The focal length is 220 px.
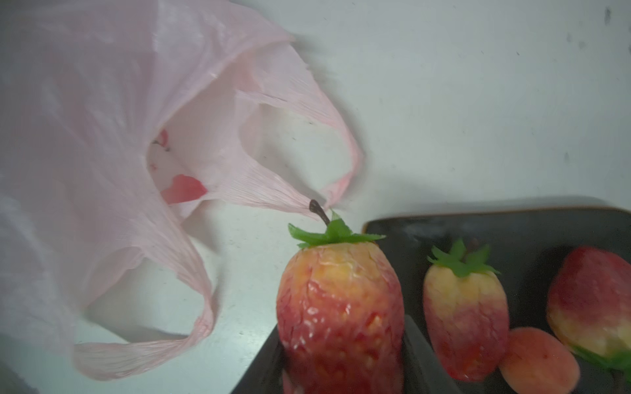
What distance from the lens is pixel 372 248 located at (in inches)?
3.31

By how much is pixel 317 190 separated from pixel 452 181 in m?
0.127

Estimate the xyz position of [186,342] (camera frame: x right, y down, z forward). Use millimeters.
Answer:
(-132, 128, 209)

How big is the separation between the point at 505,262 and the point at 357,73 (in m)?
0.226

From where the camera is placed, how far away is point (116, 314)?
8.96 inches

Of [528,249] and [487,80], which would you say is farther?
[487,80]

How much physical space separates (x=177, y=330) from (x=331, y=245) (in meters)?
0.222

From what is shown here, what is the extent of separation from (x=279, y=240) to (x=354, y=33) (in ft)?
0.813

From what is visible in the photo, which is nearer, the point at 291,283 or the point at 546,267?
the point at 291,283

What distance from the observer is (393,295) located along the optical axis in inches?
2.95

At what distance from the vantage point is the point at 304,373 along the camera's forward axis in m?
0.068

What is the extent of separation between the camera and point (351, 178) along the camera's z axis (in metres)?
0.222

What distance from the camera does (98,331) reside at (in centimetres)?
22.6

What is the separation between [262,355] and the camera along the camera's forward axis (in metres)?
0.068

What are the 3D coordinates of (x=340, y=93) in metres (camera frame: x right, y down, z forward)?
(0.018, -0.111, 0.250)

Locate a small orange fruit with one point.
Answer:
(538, 358)

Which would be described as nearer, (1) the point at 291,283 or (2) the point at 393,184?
(1) the point at 291,283

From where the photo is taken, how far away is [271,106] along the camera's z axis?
0.849 ft
